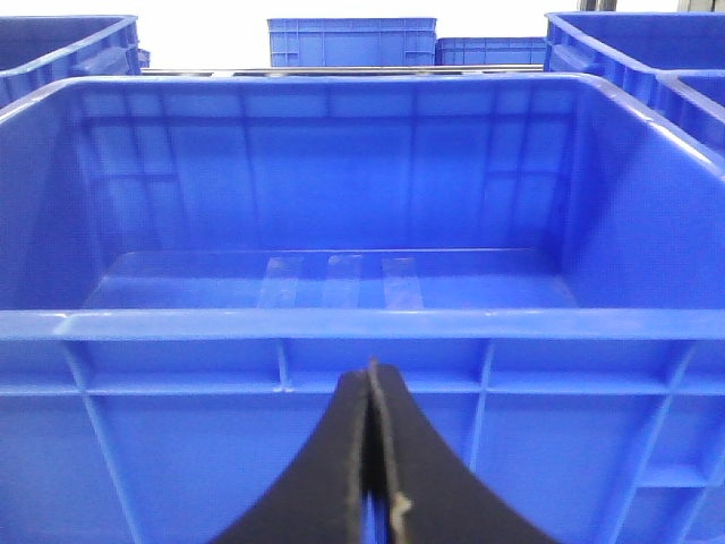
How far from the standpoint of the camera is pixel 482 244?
20.37 inches

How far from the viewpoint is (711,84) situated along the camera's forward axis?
45.8cm

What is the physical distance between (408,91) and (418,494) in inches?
16.03

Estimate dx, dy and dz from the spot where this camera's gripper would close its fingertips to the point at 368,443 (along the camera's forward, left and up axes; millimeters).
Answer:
(-25, 1, 2)

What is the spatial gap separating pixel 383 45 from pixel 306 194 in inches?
40.47

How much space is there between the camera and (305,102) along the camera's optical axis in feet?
1.464

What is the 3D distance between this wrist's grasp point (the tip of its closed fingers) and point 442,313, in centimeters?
6.9

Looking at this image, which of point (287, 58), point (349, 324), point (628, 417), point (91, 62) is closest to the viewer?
point (349, 324)

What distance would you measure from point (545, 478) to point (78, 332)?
0.583 feet

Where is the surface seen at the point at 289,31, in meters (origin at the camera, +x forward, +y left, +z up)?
(1.386, 0.172, 0.562)

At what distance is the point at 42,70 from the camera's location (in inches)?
19.64

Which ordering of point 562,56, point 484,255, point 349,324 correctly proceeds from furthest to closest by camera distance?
point 562,56 > point 484,255 > point 349,324

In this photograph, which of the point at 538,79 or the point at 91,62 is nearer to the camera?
the point at 538,79

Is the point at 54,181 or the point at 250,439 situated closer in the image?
the point at 250,439

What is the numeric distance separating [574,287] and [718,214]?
0.185 meters

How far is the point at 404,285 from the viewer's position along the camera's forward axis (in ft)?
1.560

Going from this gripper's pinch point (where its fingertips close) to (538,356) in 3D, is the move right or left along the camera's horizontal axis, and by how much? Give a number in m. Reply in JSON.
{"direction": "right", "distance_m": 0.056}

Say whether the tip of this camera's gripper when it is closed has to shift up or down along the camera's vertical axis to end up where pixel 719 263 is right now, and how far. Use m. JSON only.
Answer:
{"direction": "up", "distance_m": 0.030}

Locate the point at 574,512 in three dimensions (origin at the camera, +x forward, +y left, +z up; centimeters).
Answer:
(23.1, -8.9, -10.4)

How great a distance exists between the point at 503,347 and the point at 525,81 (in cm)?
32.2

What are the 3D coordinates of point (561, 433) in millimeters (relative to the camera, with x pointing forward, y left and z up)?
(205, -74, -64)

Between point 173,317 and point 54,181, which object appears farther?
point 54,181

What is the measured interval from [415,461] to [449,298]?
38.8cm

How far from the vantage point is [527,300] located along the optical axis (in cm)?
46.0

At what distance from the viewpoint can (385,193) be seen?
1.606 feet

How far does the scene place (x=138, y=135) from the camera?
1.513 ft

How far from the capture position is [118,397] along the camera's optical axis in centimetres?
19.6
